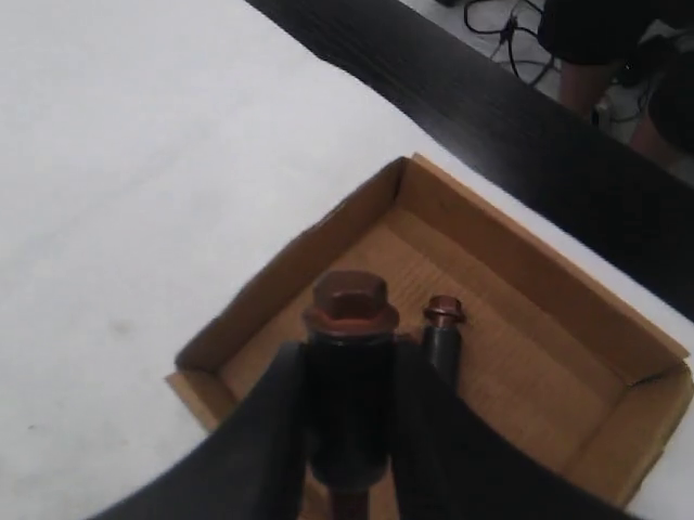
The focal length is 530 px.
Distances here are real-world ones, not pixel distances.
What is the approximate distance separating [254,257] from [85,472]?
0.121 m

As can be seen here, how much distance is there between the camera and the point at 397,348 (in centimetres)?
11.2

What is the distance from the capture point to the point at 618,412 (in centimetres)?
24.0

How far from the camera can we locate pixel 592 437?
0.240 metres

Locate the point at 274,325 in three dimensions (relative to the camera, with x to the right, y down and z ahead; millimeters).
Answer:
(-36, 44, 260)

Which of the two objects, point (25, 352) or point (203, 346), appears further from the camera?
point (25, 352)

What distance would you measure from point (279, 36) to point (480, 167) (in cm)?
15.9

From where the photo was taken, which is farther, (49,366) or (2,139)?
(2,139)

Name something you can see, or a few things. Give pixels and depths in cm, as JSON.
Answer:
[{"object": "cardboard box", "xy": [283, 282], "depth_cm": 25.2}, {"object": "sleeved bolt", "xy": [349, 368], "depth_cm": 10.2}]

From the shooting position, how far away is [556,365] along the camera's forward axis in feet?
0.836

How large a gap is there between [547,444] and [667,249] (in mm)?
129

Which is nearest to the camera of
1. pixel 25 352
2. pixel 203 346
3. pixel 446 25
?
pixel 203 346

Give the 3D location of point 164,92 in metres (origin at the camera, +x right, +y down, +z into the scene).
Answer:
(-0.113, -0.088, 0.327)

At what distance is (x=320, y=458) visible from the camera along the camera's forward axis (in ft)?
0.356

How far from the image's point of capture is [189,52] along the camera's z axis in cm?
34.2

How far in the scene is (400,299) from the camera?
0.268 m

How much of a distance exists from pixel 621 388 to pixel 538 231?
87 millimetres

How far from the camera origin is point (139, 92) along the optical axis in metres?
0.326
